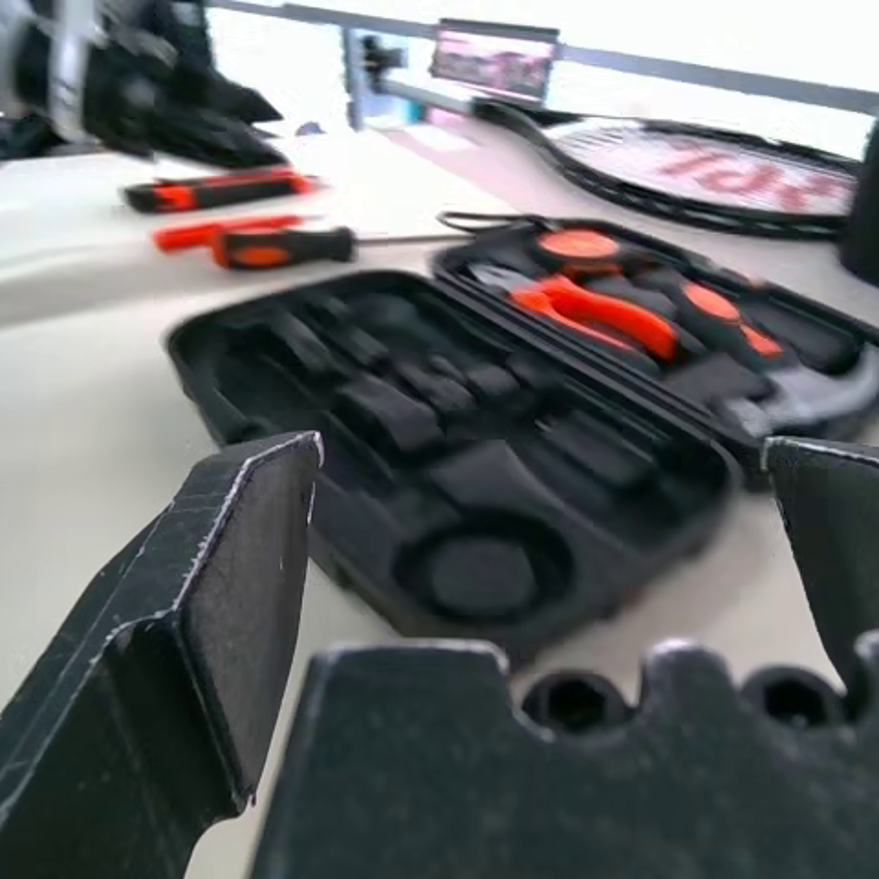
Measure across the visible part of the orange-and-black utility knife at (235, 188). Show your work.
Real size ≈ 14.7 cm
Edge pixels: (125, 201), (313, 180)
Size in the image = √((313 - 125)² + (201 - 180)²) = 189 px
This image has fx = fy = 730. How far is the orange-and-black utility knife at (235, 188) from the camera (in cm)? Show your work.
Distance = focal length × real size / size in the image = 730 × 14.7 / 189 = 56.8 cm
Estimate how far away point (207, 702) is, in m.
0.063
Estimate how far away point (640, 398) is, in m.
0.302
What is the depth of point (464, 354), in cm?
34.6
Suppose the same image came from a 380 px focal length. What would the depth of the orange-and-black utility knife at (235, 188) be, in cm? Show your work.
Distance = focal length × real size / size in the image = 380 × 14.7 / 189 = 29.6 cm
